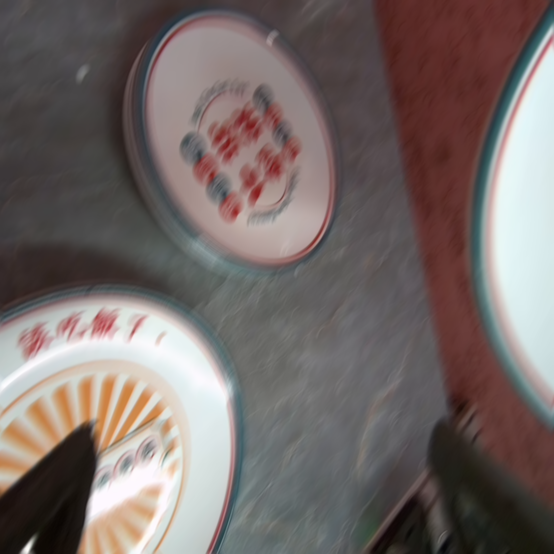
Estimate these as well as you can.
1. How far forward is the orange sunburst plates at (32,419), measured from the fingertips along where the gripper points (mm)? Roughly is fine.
54 millimetres.
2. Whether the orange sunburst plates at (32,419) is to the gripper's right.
No.
